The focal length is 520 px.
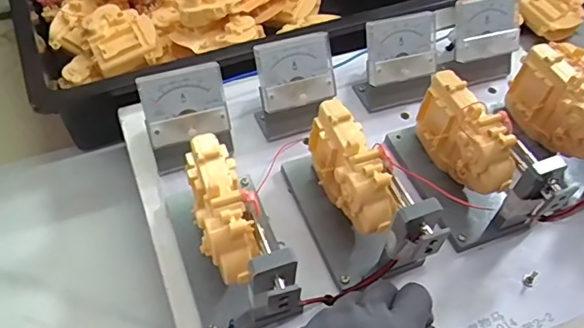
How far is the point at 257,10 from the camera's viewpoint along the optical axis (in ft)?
1.925

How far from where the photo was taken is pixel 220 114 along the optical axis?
1.357 ft

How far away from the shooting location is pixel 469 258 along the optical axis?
0.394 meters

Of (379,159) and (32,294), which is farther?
(32,294)

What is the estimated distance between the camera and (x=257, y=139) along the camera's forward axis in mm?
458

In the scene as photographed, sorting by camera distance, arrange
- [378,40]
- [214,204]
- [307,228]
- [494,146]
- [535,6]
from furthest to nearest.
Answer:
[535,6], [378,40], [307,228], [494,146], [214,204]

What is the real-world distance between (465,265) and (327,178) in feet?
0.404

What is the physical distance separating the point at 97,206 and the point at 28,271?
7.8 cm

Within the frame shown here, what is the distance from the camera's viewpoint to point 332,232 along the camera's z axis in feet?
1.291

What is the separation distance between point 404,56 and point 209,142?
21.0 centimetres

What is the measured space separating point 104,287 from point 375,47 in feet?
1.026

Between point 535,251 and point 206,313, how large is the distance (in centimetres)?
25.4

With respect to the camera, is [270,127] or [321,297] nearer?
[321,297]

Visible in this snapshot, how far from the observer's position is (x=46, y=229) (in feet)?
1.541

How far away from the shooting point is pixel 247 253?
12.61 inches

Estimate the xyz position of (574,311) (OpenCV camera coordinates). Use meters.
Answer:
(0.203, 0.106, 0.373)

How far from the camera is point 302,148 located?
45.1cm

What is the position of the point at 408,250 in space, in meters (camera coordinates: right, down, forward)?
(0.078, 0.058, 0.347)

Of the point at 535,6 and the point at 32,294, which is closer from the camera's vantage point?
the point at 32,294

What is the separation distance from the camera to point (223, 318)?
1.144 feet

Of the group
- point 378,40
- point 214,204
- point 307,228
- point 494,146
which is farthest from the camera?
point 378,40

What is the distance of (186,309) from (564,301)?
0.892ft

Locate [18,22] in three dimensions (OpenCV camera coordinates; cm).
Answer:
(-27.0, -14.1, 50.8)
